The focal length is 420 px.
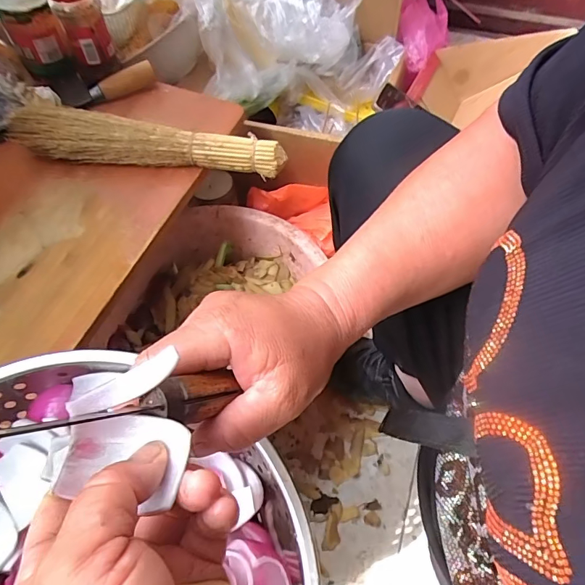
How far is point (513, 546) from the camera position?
159 millimetres

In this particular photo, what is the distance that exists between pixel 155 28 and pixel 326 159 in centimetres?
37.1

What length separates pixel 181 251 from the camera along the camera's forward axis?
2.377 feet

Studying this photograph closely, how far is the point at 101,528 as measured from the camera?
0.137m

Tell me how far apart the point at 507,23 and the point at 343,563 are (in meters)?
1.536

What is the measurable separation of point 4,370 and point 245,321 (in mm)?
217

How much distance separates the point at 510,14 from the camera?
1.298m

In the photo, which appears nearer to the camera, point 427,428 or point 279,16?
point 427,428

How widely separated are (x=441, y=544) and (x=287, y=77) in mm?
781

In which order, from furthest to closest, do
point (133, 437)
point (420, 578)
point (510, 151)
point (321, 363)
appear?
point (420, 578) > point (510, 151) > point (321, 363) > point (133, 437)

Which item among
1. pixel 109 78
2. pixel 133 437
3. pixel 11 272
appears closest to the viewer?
pixel 133 437

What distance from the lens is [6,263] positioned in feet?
1.599

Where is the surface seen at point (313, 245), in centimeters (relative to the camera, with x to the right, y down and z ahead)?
(3.2, -7.2, 64.5)

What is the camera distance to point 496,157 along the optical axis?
0.277 meters

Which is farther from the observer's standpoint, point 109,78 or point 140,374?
point 109,78

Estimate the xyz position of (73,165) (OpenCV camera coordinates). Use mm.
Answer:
(-297, -172, 568)

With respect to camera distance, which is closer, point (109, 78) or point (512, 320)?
point (512, 320)

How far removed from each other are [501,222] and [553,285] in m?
0.107

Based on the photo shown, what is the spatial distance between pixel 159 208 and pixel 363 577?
1.831ft

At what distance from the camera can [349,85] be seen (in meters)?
0.847

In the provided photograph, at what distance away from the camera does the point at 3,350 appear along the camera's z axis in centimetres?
43.7

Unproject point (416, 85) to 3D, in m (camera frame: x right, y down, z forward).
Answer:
(0.235, -0.390, 0.800)

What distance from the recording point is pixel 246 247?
0.720 meters
